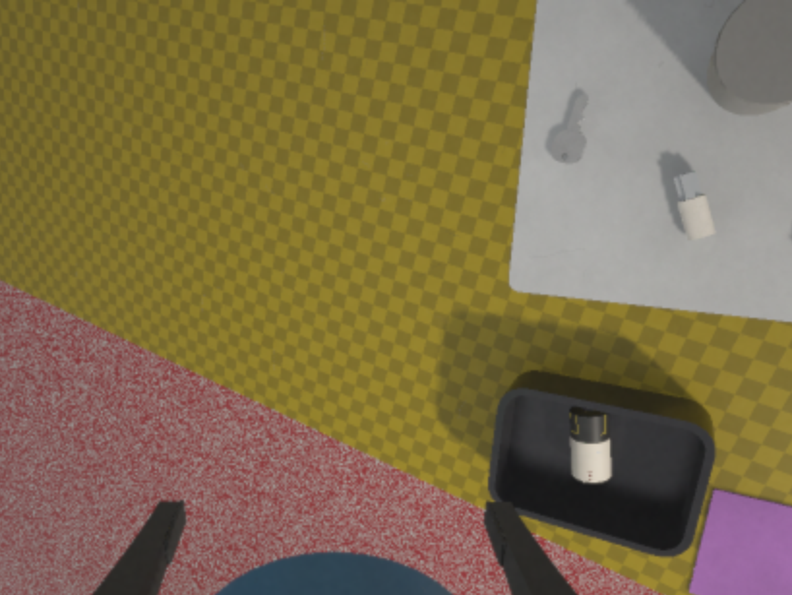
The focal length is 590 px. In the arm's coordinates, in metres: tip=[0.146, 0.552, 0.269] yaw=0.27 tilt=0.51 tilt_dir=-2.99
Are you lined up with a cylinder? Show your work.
Cylinder: pixel (781, 53)
Where the gripper would land: (541, 295)
Gap right in the image: about 0.104 m
Gap up in the image: about 0.139 m
Image right, in the arm's axes = (cos(yaw), sin(yaw)) = (cos(0.27), sin(0.27)) = (0.964, 0.267)
Image up, in the arm's axes = (-sin(yaw), cos(yaw)) = (-0.267, 0.964)
Move = gap right * image right + gap up * image up = 0.104 * (0.964, 0.267) + 0.139 * (-0.267, 0.964) = (0.063, 0.162) m
Goal = tip + move = (0.146, 0.552) + (0.063, 0.162) = (0.209, 0.714) m
Distance to move = sqrt(0.063^2 + 0.162^2) = 0.174 m
Lined up (within 0.02 m)? 0.174 >= 0.02, so no
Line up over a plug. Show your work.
Plug: pixel (694, 206)
Where the gripper would land: (541, 295)
Gap right in the image: about 0.084 m
Gap up in the image: about 0.067 m
Image right, in the arm's axes = (cos(yaw), sin(yaw)) = (cos(0.27), sin(0.27)) = (0.964, 0.267)
Image up, in the arm's axes = (-sin(yaw), cos(yaw)) = (-0.267, 0.964)
Move = gap right * image right + gap up * image up = 0.084 * (0.964, 0.267) + 0.067 * (-0.267, 0.964) = (0.063, 0.087) m
Goal = tip + move = (0.146, 0.552) + (0.063, 0.087) = (0.209, 0.639) m
Distance to move = sqrt(0.063^2 + 0.087^2) = 0.107 m
Lined up before the move (within 0.02 m)? 0.107 >= 0.02, so no
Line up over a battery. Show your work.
Battery: pixel (589, 444)
Where the gripper would land: (541, 295)
Gap right in the image: about 0.048 m
Gap up in the image: about -0.095 m
Image right, in the arm's axes = (cos(yaw), sin(yaw)) = (cos(0.27), sin(0.27)) = (0.964, 0.267)
Image up, in the arm's axes = (-sin(yaw), cos(yaw)) = (-0.267, 0.964)
Move = gap right * image right + gap up * image up = 0.048 * (0.964, 0.267) + (-0.095) * (-0.267, 0.964) = (0.072, -0.079) m
Goal = tip + move = (0.146, 0.552) + (0.072, -0.079) = (0.218, 0.473) m
Distance to move = sqrt(0.072^2 + (-0.079)^2) = 0.107 m
Lined up before the move (within 0.02 m)? 0.107 >= 0.02, so no
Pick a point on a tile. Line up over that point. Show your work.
Tile: pixel (781, 561)
Where the gripper would land: (541, 295)
Gap right in the image: about 0.173 m
Gap up in the image: about -0.163 m
Image right, in the arm's axes = (cos(yaw), sin(yaw)) = (cos(0.27), sin(0.27)) = (0.964, 0.267)
Image up, in the arm's axes = (-sin(yaw), cos(yaw)) = (-0.267, 0.964)
Move = gap right * image right + gap up * image up = 0.173 * (0.964, 0.267) + (-0.163) * (-0.267, 0.964) = (0.210, -0.111) m
Goal = tip + move = (0.146, 0.552) + (0.210, -0.111) = (0.356, 0.441) m
Distance to move = sqrt(0.210^2 + (-0.111)^2) = 0.238 m
Lined up before the move (within 0.02 m)? 0.238 >= 0.02, so no
